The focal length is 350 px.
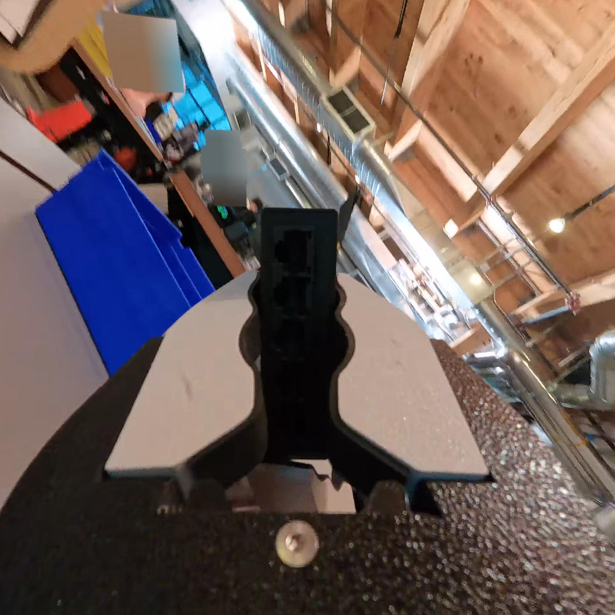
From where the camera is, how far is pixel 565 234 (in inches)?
127.09

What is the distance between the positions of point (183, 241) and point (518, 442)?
881 millimetres

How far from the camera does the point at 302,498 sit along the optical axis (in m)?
0.120

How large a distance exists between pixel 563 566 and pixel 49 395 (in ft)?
0.985

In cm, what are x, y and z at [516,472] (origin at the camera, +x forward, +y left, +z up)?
(6.3, -3.7, -2.9)

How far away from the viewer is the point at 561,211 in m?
3.127

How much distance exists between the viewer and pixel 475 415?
73mm

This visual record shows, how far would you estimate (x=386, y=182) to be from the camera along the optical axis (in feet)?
12.783

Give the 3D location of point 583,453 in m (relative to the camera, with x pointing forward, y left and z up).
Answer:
(3.226, -2.489, -1.312)

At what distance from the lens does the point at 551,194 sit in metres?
3.124

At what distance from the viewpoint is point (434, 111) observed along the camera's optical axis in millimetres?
3786

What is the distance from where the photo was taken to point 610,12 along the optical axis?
2074mm

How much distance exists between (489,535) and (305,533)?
0.028 meters

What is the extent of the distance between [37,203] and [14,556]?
0.479 metres

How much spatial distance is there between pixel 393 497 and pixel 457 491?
11mm

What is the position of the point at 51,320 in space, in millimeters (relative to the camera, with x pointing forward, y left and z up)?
(300, 226, -11)

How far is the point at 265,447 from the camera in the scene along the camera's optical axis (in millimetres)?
79
